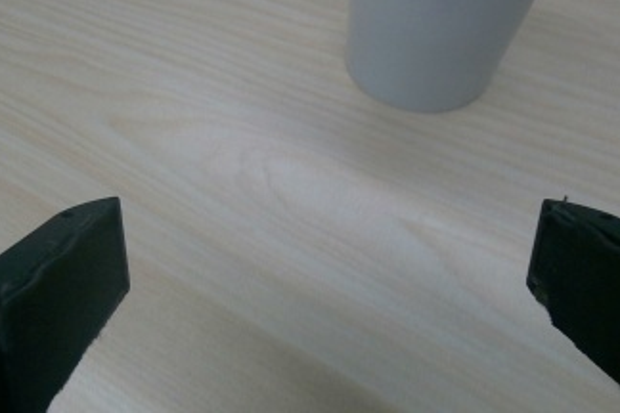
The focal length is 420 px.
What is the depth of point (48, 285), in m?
0.062
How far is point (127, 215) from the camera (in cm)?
19.2
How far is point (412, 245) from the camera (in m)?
0.180
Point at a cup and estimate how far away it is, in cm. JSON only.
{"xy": [435, 25], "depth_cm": 17.5}
